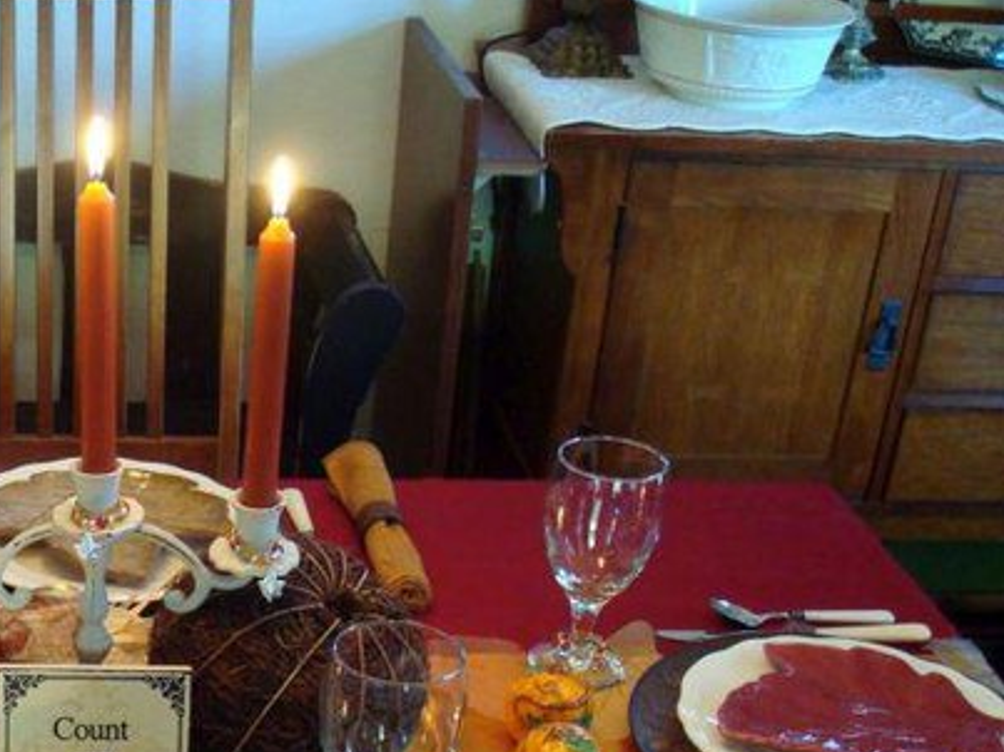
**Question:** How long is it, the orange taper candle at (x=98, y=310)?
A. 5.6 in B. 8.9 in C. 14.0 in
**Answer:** B. 8.9 in

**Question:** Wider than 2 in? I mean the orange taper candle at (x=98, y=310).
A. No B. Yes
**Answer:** A. No

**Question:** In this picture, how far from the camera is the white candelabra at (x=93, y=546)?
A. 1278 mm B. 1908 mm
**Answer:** B. 1908 mm

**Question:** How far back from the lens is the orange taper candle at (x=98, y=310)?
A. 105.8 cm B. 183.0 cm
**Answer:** B. 183.0 cm

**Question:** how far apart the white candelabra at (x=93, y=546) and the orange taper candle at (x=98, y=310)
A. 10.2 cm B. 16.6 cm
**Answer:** B. 16.6 cm

